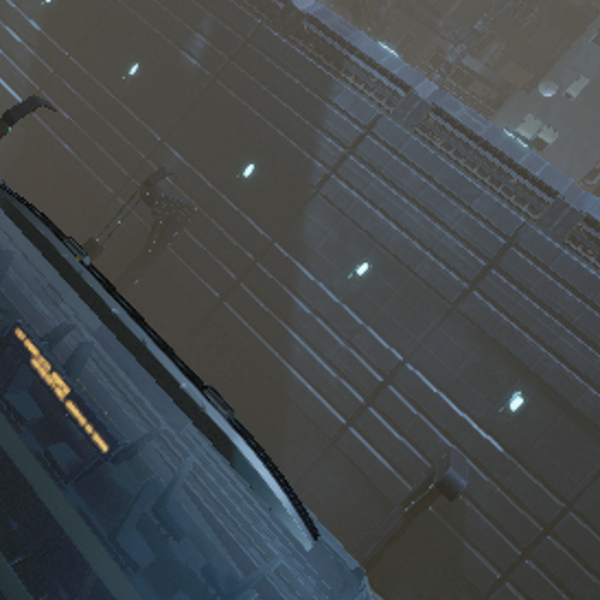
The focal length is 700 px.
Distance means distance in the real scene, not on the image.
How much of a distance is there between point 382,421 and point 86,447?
621 inches

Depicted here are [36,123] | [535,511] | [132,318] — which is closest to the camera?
[132,318]

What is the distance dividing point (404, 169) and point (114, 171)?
1108cm

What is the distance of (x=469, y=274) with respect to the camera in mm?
24017

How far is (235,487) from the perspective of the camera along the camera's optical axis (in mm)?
22210

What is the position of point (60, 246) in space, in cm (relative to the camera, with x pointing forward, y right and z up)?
(907, -321, 75)

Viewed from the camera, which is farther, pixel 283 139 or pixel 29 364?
pixel 283 139

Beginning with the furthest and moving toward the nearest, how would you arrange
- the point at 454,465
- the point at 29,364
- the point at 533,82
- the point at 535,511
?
the point at 533,82, the point at 535,511, the point at 454,465, the point at 29,364

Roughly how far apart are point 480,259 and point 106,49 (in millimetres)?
16742

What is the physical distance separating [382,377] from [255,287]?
519 cm

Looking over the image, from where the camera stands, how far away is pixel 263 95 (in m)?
25.5

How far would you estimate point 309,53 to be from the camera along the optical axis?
26.0 metres

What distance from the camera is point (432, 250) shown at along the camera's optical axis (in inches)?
955

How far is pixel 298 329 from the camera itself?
25071 mm

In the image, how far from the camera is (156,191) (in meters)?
22.4

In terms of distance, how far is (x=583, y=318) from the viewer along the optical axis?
76.7ft

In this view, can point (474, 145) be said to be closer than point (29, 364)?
No

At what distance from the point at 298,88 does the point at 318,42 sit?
2.10m

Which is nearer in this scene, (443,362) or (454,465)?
(454,465)

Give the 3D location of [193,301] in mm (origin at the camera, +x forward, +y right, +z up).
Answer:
(25874, -3973, 149)

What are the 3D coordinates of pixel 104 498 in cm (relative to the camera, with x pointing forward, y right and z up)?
(946, -258, -245)

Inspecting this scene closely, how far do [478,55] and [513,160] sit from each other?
1624 centimetres

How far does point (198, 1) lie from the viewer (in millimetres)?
26283
